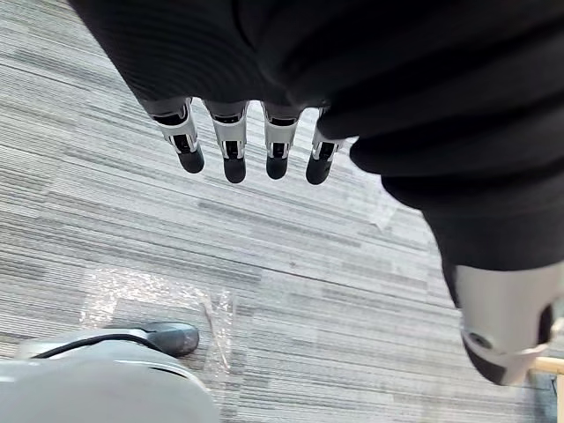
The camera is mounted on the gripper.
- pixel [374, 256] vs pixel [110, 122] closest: pixel [110, 122]
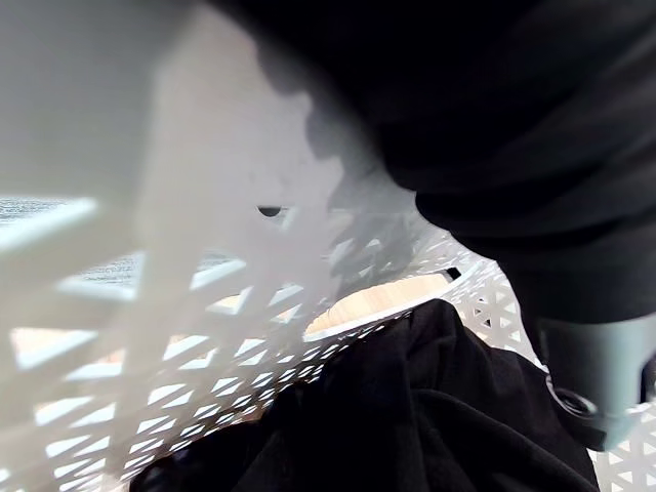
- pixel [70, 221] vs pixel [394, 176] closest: pixel [70, 221]
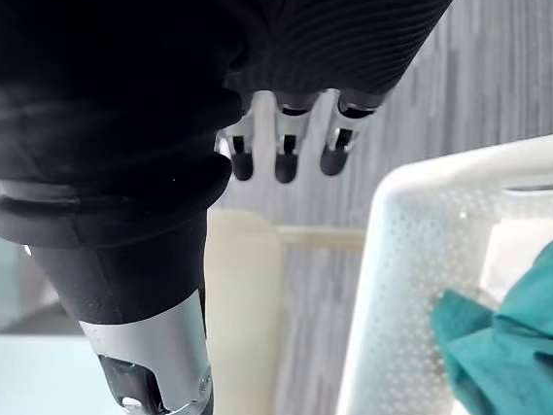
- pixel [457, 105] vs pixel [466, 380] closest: pixel [466, 380]
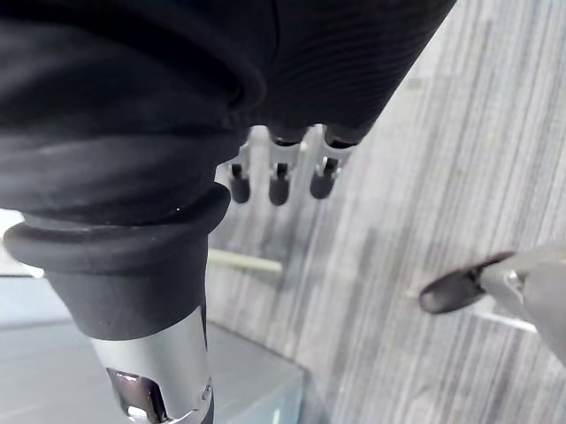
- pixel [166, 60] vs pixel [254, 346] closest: pixel [166, 60]
